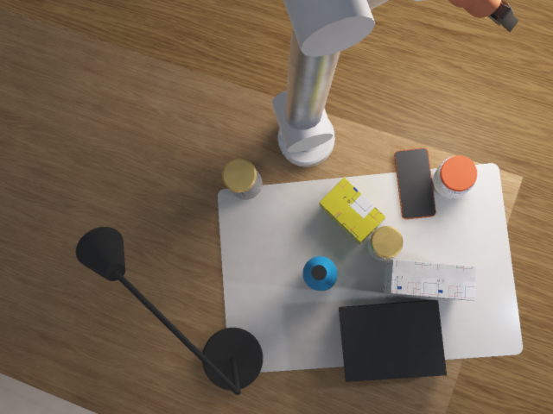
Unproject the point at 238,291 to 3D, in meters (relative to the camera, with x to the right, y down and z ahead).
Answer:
(-0.086, 0.189, 1.391)

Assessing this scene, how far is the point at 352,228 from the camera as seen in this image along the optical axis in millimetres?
1321

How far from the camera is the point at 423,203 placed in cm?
136.8

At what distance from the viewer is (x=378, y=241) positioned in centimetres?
125.4

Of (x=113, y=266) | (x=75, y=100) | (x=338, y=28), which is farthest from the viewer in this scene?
(x=75, y=100)

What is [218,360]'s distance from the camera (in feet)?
4.45

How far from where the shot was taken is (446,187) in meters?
1.30

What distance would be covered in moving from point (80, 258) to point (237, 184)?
34.8 centimetres

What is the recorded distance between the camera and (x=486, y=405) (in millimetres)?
1878

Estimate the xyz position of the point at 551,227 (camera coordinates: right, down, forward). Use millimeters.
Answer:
(855, 63, 1930)

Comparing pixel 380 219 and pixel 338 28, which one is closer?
pixel 338 28

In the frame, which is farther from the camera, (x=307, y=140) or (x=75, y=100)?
(x=75, y=100)

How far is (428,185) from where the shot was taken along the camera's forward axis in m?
1.37

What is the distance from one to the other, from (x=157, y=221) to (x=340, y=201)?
0.43 metres

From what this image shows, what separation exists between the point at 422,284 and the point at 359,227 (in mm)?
218

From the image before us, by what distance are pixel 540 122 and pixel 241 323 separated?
121.5cm

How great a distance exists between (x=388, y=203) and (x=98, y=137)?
0.70 meters

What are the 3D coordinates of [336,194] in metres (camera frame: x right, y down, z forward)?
(0.129, -0.027, 1.334)

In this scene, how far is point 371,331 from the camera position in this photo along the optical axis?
4.182 feet

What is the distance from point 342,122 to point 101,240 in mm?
597

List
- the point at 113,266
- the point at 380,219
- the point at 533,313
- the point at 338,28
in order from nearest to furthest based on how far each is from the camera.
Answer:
the point at 338,28 < the point at 113,266 < the point at 380,219 < the point at 533,313

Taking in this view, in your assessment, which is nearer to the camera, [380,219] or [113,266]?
[113,266]

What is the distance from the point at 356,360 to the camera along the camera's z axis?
1270 millimetres
